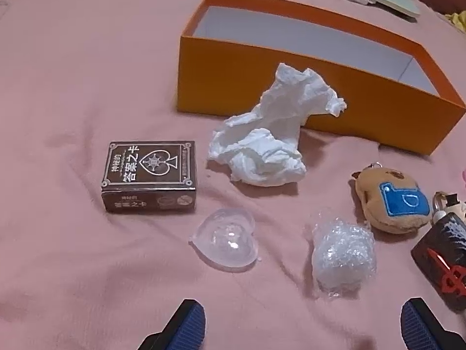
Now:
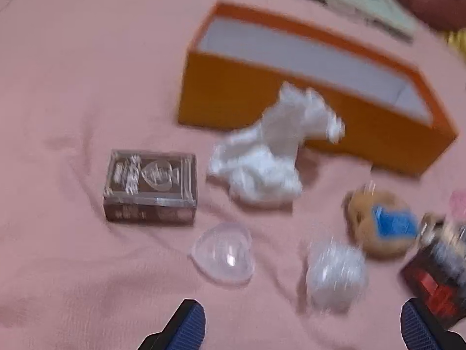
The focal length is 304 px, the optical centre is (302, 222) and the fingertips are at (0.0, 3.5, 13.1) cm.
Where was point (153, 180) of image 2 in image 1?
[151, 168]
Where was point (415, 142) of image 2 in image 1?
[422, 118]
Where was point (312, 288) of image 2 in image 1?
[317, 271]
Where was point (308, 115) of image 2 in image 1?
[308, 93]
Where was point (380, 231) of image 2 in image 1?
[388, 210]
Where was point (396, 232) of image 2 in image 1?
[406, 211]
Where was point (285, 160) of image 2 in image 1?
[287, 142]
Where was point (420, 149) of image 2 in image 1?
[427, 125]
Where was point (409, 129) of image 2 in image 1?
[414, 105]
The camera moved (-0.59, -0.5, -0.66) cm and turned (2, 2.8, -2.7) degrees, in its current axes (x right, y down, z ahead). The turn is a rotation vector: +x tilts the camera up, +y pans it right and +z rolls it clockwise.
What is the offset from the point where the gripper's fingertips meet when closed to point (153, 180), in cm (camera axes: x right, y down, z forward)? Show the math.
Match in image 1: (151, 168)
Lens distortion: too large to triangulate
Depth ≈ 15.5 cm
Right of the camera ≈ -8.4 cm
Down from the camera ≈ -2.4 cm
Offset = (right, down, depth) - fingertips = (-8.4, -2.4, 15.5) - (0.0, 3.5, 13.1) = (-8.4, -5.9, 2.4) cm
Is that point where the fingertips would close? no
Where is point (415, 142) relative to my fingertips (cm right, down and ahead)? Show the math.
Match in image 1: (422, 118)
Lens distortion: too large to triangulate
Depth ≈ 25.0 cm
Right of the camera ≈ 10.1 cm
Down from the camera ≈ -7.1 cm
Offset = (right, down, depth) - fingertips = (10.1, -7.1, 25.0) - (0.0, 3.5, 13.1) = (10.1, -10.6, 11.9) cm
Is that point where the fingertips would close? no
